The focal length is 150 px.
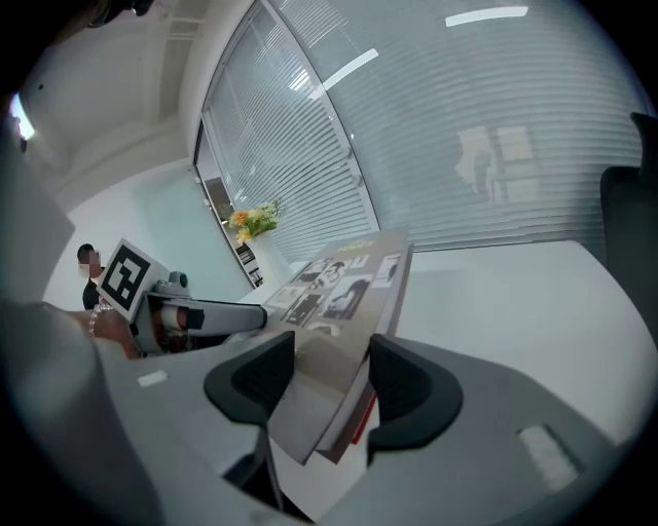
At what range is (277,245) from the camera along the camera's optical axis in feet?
3.249

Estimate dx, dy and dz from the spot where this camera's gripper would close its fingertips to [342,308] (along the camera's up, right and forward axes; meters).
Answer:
(0.015, 0.015, 0.006)

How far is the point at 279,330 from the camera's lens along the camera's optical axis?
12.0cm

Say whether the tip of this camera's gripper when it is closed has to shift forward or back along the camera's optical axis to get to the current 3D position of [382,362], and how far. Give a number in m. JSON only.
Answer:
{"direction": "back", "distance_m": 0.036}

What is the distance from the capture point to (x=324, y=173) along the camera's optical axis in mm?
543

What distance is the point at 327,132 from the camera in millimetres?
451

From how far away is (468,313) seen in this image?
0.685ft

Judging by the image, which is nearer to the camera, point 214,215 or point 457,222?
point 457,222

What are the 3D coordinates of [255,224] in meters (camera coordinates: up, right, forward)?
(0.083, -0.190, 0.359)

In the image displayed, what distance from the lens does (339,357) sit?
0.089m

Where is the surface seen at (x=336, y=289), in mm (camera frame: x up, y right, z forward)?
(-26, 4, 127)

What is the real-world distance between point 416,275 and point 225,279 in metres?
2.098

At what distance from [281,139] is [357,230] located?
1.743ft

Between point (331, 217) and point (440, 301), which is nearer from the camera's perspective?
point (440, 301)

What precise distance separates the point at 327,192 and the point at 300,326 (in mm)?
559

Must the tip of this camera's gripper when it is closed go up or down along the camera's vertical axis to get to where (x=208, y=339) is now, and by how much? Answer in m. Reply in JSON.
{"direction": "down", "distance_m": 0.028}

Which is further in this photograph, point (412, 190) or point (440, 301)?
point (412, 190)

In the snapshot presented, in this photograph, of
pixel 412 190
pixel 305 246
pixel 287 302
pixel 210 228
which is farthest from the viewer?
pixel 210 228

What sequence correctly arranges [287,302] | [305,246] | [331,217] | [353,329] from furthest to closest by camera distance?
[305,246] → [331,217] → [287,302] → [353,329]

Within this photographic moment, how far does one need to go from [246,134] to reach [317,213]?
658 mm

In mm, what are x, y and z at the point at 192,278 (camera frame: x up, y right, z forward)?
(-249, -1640, 1462)

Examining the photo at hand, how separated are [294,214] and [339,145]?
0.399 m

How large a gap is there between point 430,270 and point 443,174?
26.6cm

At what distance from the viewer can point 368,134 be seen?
391 millimetres

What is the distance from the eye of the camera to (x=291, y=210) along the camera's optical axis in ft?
2.460

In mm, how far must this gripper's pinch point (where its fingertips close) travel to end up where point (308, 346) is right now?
15

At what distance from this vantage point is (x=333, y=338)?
0.099 metres
